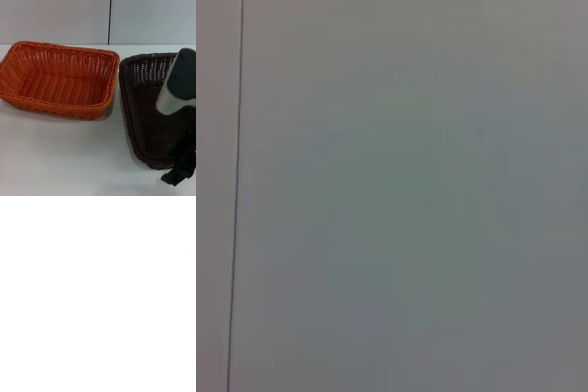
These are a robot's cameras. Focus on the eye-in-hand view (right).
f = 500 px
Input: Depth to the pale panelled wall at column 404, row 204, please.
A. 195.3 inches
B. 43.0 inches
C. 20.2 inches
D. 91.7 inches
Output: C.
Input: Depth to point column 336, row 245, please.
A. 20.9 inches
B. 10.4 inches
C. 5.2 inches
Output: A.
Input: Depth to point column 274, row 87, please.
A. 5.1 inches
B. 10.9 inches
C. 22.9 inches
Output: C.
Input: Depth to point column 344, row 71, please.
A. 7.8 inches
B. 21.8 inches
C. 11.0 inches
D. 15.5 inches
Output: B.
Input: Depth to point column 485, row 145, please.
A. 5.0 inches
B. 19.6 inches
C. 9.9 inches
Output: B.
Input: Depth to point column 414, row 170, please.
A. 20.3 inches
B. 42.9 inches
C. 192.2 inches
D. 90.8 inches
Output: A.
